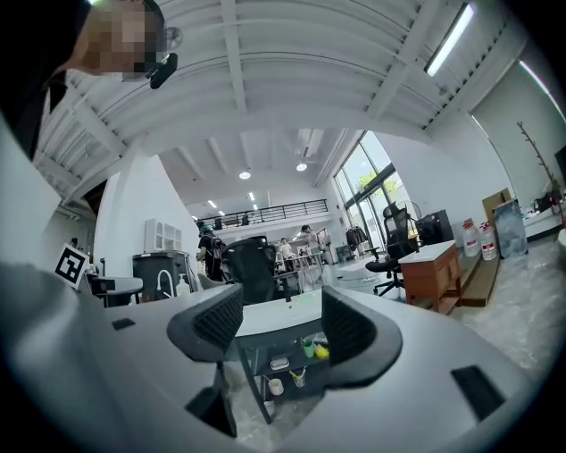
Operator: Compute the depth of the spot at pixel 176,120 in camera coordinates. Report lengths in m. Number only.
Robot: 1.15
Operator: Compute the depth of the spot at pixel 324,209 in camera coordinates. Report lengths in m. Number only.
Robot: 7.10
Operator: Compute the depth of the spot at pixel 299,109 in camera coordinates. Report lengths in m. Number only.
Robot: 1.35
Operator: Compute the depth of the spot at pixel 350,223 in camera coordinates. Report lengths in m. Number only.
Robot: 6.00
Operator: Compute the depth of the spot at pixel 356,132 in camera coordinates. Report lengths in m. Number only.
Robot: 3.85
Operator: Compute the depth of the spot at pixel 389,147 in camera coordinates. Report lengths in m. Number only.
Robot: 2.84
Operator: How far from the camera would you say the spot at pixel 265,308 is (m)? Number only.
Robot: 0.81
